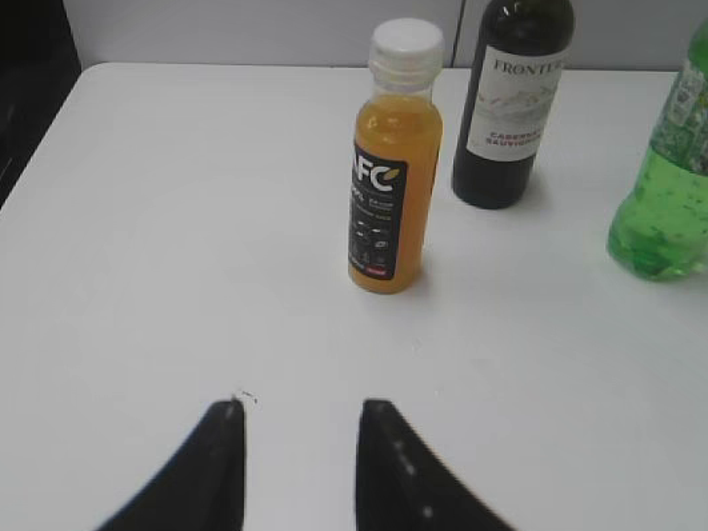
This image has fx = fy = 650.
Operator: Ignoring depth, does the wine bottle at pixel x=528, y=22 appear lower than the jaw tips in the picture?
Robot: no
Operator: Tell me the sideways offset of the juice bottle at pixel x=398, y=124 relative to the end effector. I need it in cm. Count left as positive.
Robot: -5.8
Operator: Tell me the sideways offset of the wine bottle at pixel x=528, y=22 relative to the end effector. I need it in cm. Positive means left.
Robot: -14.8
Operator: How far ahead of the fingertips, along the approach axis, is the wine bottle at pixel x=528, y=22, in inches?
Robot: 13.8
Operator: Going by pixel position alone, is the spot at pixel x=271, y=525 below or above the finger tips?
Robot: below
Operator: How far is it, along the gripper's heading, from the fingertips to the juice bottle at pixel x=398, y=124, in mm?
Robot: 278
